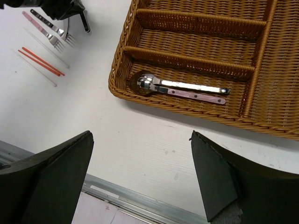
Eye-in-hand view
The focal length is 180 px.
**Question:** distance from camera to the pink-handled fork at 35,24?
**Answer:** That's 55 cm.

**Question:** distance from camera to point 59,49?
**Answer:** That's 51 cm.

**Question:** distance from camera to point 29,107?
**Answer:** That's 51 cm.

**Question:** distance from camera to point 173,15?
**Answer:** That's 37 cm.

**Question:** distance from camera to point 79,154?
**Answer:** That's 12 cm.

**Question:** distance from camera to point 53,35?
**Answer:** That's 52 cm.

